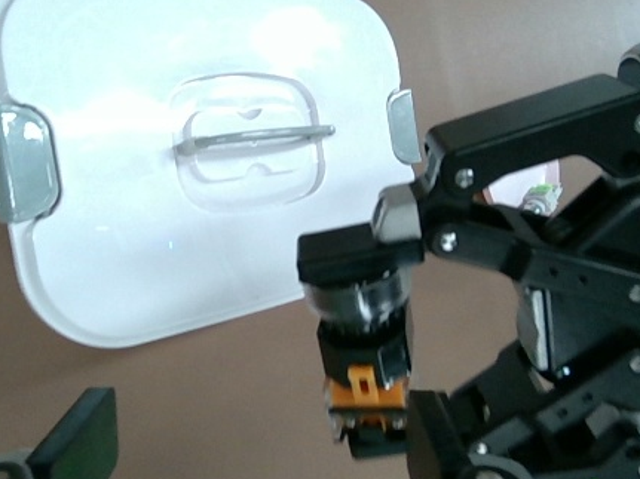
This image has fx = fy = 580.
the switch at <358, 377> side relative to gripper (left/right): right
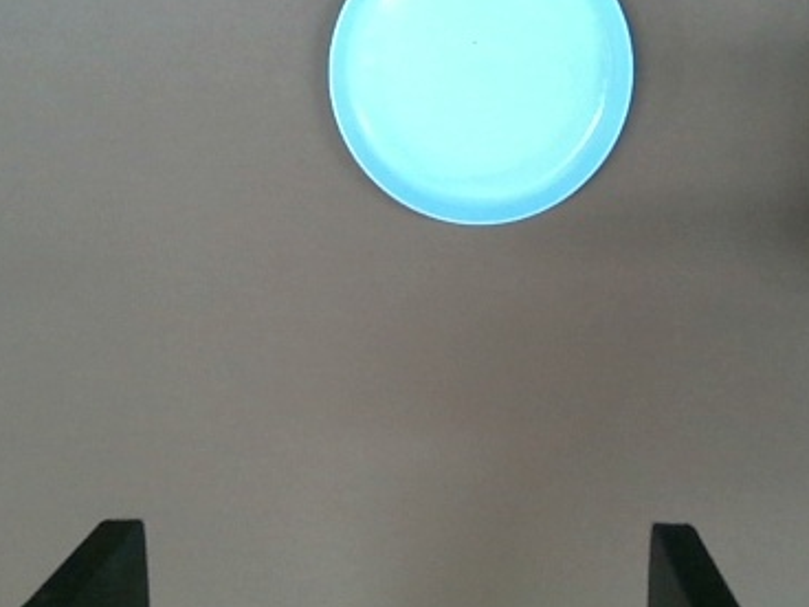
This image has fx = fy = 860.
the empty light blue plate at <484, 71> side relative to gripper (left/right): right
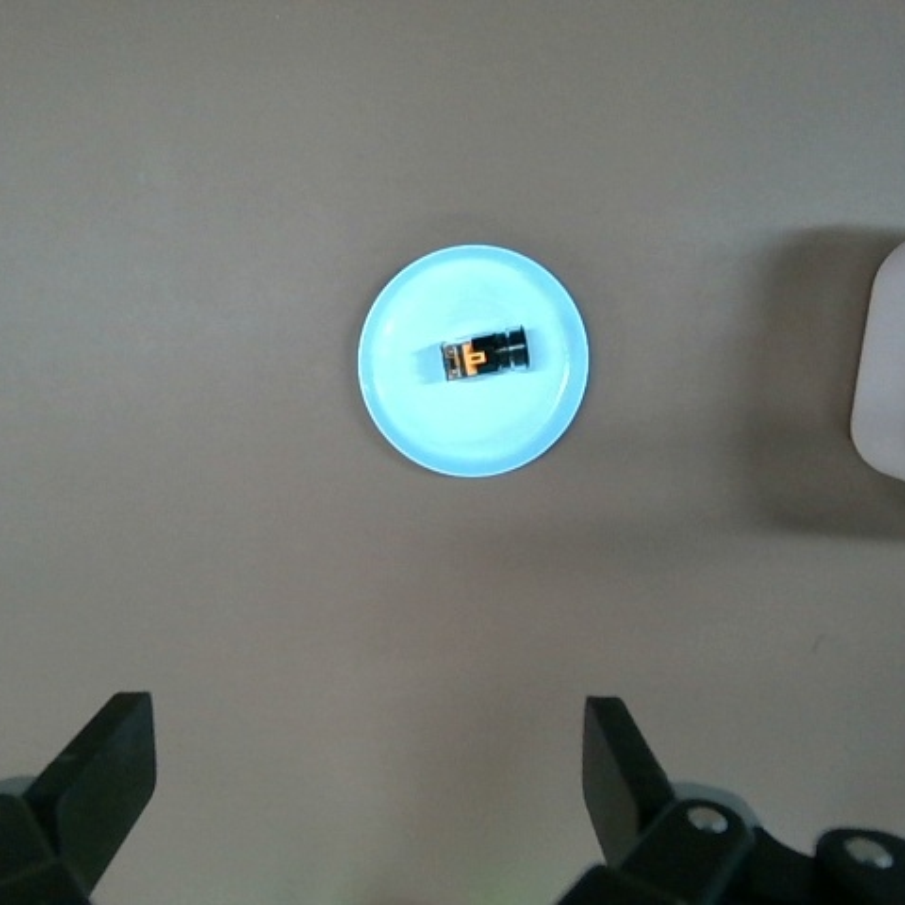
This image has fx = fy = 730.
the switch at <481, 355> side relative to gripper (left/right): right
